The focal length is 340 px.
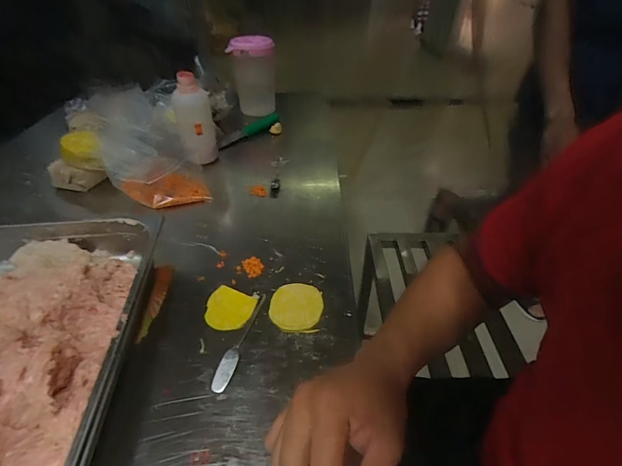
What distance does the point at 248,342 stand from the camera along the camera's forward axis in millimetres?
429

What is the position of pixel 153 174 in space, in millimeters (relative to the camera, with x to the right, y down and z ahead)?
(-281, -104, 614)

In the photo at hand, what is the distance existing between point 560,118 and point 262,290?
0.967 meters

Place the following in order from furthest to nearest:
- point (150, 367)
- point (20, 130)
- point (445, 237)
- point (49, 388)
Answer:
point (20, 130) > point (445, 237) > point (150, 367) > point (49, 388)

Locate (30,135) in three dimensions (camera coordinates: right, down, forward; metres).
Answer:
(-0.895, -0.311, 1.099)

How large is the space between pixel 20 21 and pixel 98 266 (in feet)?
2.647

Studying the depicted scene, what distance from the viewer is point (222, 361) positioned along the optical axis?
40.7cm

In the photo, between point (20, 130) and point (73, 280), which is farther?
point (20, 130)

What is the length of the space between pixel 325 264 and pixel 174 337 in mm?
233

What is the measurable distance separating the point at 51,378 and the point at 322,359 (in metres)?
0.268

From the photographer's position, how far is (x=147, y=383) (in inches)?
15.25

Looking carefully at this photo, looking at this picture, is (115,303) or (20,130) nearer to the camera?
(115,303)

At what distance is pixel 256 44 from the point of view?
0.883 meters

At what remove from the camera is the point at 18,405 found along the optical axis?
0.291 metres

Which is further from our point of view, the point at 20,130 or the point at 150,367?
the point at 20,130

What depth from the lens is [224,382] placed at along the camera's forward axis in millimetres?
392

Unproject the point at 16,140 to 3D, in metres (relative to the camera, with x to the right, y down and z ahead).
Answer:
(-0.942, -0.297, 1.102)

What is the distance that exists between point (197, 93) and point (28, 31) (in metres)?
0.560

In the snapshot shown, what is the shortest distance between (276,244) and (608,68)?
1.095 meters

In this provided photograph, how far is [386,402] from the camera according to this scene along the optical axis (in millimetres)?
254

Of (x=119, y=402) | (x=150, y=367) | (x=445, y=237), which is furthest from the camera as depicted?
(x=445, y=237)

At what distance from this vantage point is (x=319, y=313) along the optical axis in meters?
0.463

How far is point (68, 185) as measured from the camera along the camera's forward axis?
0.654m
